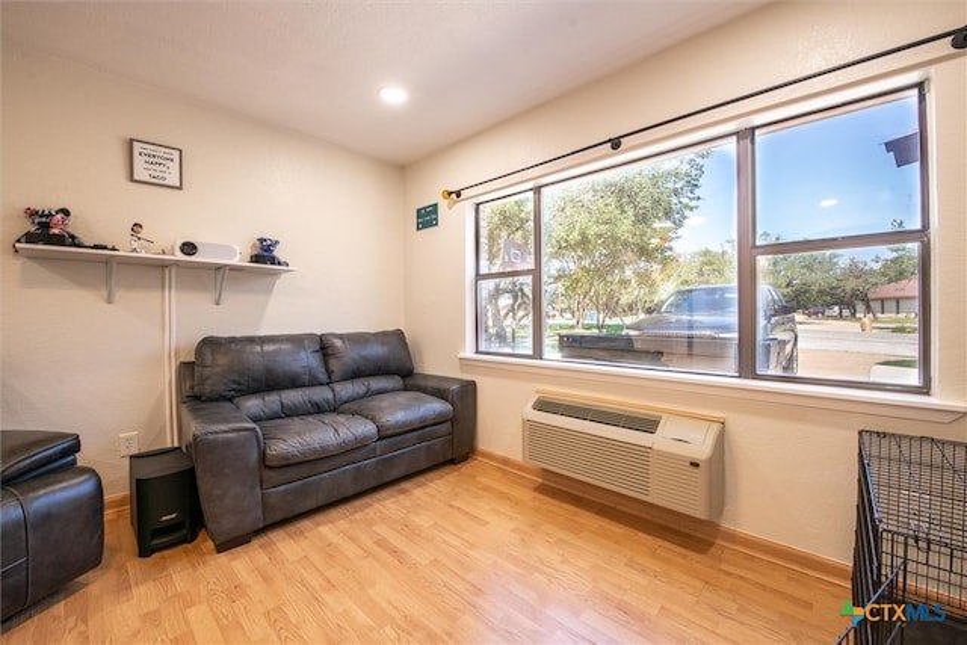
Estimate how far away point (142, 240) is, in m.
2.250
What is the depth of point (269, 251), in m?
2.730
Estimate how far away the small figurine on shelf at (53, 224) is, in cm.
198.2
